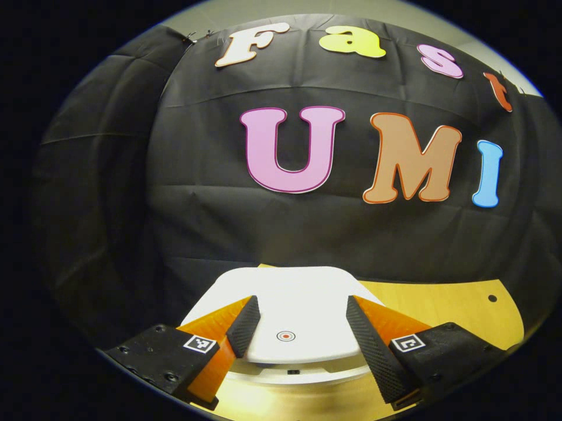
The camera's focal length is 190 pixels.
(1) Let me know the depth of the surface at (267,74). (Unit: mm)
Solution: About 446 millimetres
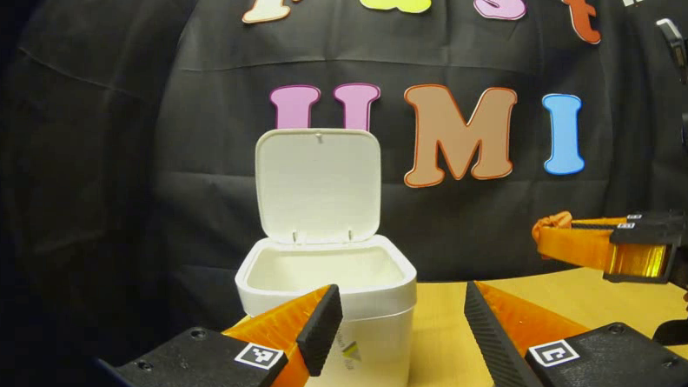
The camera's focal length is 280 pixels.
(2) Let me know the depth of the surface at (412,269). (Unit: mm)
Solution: About 303 millimetres
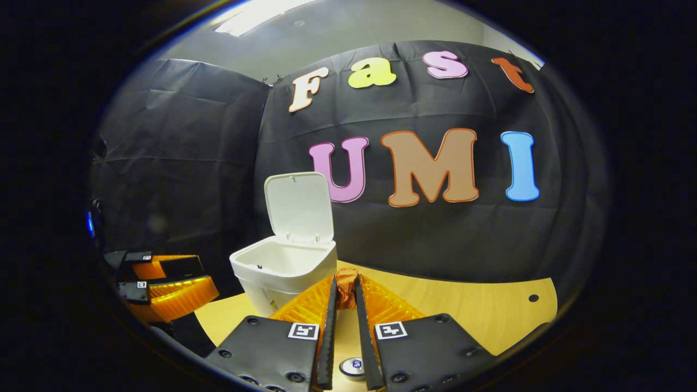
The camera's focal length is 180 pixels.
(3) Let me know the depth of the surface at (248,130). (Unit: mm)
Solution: About 994 millimetres
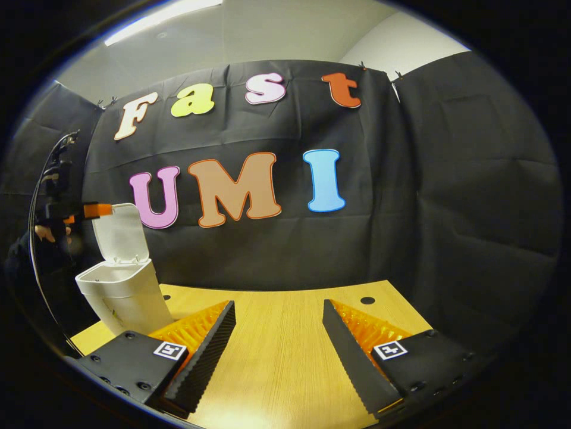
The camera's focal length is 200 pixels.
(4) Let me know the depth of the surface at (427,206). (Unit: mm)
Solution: About 773 millimetres
